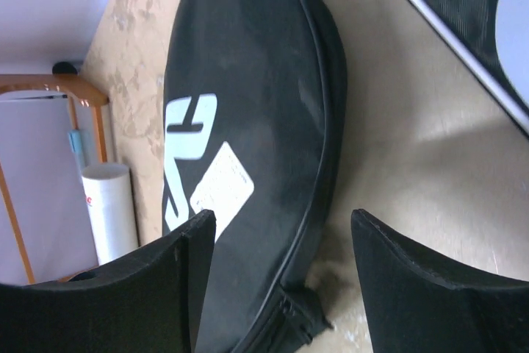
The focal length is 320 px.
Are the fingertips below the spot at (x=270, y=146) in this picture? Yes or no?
Yes

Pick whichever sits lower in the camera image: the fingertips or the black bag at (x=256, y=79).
The fingertips

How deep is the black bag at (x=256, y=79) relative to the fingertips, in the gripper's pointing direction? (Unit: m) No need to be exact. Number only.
0.06

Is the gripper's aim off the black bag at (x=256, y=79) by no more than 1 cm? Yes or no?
No

